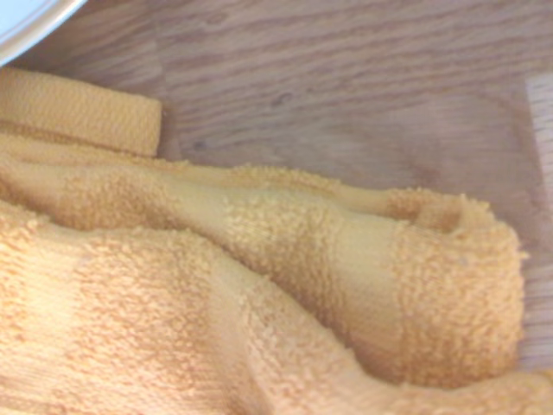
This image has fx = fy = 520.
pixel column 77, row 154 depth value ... 14 cm
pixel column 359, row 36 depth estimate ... 14 cm
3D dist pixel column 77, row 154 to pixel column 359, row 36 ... 8 cm
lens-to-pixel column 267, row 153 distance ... 15 cm
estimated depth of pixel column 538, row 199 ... 14 cm
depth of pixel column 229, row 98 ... 15 cm
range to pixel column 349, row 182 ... 15 cm
